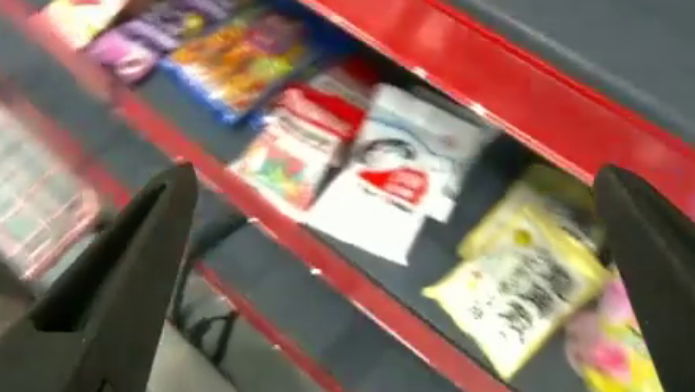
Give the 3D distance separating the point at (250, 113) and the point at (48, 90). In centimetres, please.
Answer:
82.2
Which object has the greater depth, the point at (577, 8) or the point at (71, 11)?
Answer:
point at (71, 11)
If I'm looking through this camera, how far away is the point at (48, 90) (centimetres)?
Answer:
128.4
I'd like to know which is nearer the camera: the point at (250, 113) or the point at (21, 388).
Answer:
point at (21, 388)
